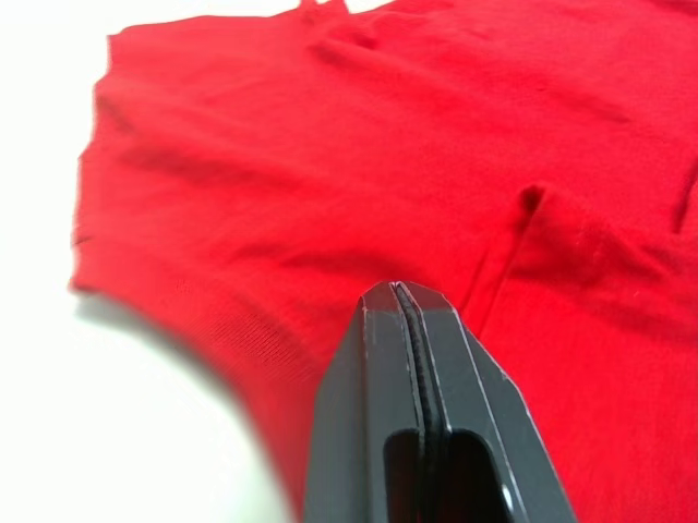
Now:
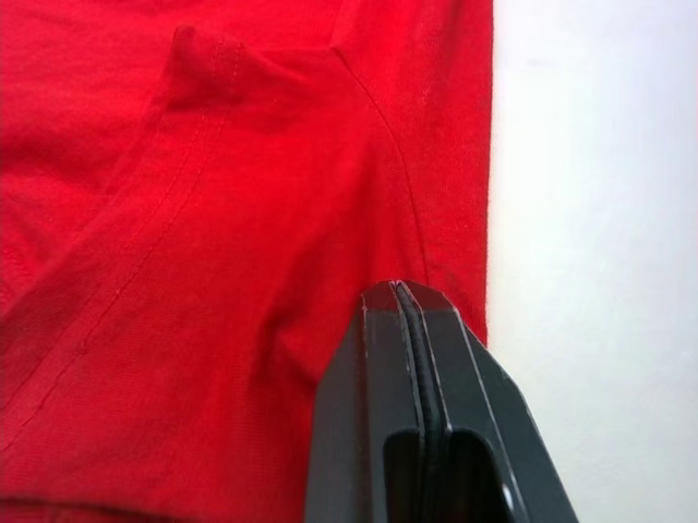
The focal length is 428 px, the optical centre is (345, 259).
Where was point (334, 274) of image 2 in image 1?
out of view
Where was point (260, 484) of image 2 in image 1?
out of view
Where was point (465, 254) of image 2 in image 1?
out of view
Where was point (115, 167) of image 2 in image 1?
hidden
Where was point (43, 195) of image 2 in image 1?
hidden
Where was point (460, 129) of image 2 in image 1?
out of view
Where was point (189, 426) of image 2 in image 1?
out of view
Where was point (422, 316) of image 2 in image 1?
on the gripper
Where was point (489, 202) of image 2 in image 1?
out of view
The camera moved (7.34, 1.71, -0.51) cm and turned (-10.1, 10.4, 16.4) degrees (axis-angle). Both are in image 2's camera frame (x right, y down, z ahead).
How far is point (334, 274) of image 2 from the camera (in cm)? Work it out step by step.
Same point in image 1: out of view, so can't triangulate
Estimated depth: about 10.0 cm
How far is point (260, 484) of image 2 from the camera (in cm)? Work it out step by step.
Same point in image 1: out of view, so can't triangulate
Estimated depth: about 7.4 cm
